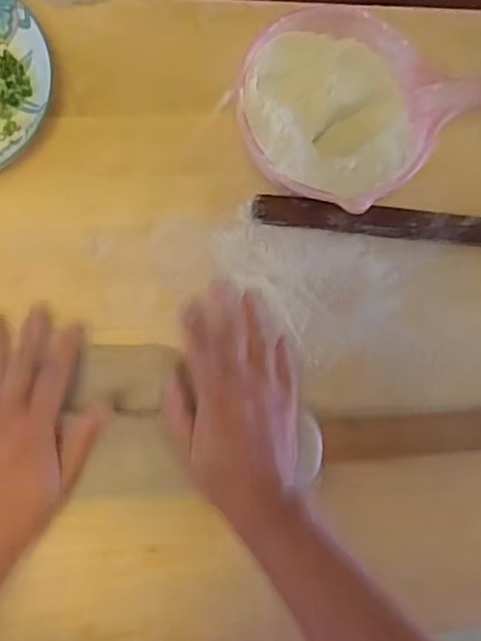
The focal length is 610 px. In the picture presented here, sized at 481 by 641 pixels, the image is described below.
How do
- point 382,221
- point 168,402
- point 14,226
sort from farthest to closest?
1. point 382,221
2. point 14,226
3. point 168,402

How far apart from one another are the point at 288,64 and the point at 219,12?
99 mm

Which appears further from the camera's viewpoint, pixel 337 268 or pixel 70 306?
pixel 337 268

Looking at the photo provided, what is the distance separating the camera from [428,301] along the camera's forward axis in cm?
55.8

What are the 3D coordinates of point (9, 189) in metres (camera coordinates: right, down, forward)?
(-0.187, -0.106, 0.476)

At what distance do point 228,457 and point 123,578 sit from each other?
0.141 m

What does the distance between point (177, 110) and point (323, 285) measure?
0.649 ft

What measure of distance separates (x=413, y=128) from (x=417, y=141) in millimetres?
17

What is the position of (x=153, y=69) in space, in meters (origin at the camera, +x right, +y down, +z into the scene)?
(-0.075, -0.217, 0.506)

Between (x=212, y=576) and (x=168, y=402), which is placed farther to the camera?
(x=212, y=576)

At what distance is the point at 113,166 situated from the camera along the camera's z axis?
0.497 metres

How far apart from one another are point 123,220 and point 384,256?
0.231 metres

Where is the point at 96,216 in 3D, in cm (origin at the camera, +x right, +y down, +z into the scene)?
(-11.9, -8.6, 49.2)

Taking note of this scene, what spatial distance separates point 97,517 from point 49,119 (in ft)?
1.057

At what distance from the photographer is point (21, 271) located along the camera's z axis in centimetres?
48.4

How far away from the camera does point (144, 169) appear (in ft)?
1.658

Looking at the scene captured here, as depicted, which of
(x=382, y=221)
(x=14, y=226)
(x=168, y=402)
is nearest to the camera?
(x=168, y=402)

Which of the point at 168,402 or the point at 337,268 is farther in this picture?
the point at 337,268

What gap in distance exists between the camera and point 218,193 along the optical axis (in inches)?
20.51

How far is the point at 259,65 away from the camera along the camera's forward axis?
1.499 feet

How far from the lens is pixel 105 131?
497 mm

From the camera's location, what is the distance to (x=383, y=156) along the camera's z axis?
1.583 ft

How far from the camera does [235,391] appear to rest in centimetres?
43.9
